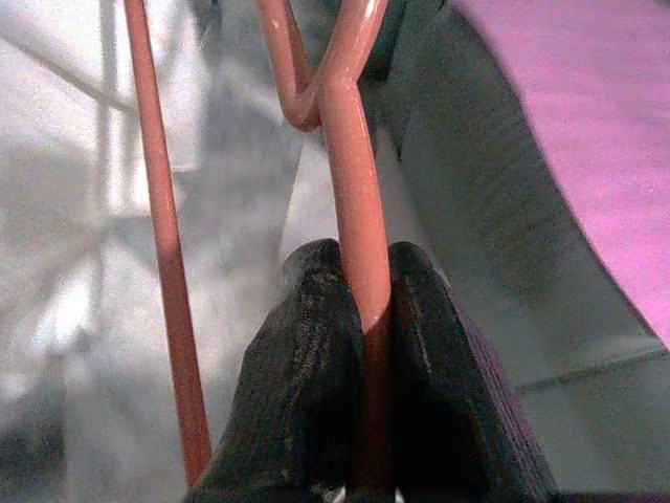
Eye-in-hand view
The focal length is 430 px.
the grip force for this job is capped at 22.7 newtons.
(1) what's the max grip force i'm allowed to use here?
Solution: the grip force is capped at 22.7 newtons.
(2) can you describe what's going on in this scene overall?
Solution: two dark gripper fingers are on either side of a glossy salmon-red rod that forks near the top. another thin rod of the same colour runs along the left side. behind them are pale grey, shiny surfaces, with a flat pink area on the right.
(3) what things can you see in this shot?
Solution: reddish coated rods, dark gripper fingers, a pink sheet-like area, pale grey surfaces
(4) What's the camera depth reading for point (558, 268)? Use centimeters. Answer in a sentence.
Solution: The distance from the camera to point (558, 268) is 50.2 centimetres.
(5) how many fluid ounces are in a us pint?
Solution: there are 16 us fluid ounces in a us pint.
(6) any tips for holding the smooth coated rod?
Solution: grip it firmly so it doesn't slip or twist
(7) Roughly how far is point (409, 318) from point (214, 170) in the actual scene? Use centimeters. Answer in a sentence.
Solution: The straight-line distance between point (409, 318) and point (214, 170) is 85.4 centimetres.
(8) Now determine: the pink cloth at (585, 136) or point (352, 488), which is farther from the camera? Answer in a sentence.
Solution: In terms of distance to the camera, between the pink cloth at (585, 136) and point (352, 488) the larger belongs to the pink cloth at (585, 136).
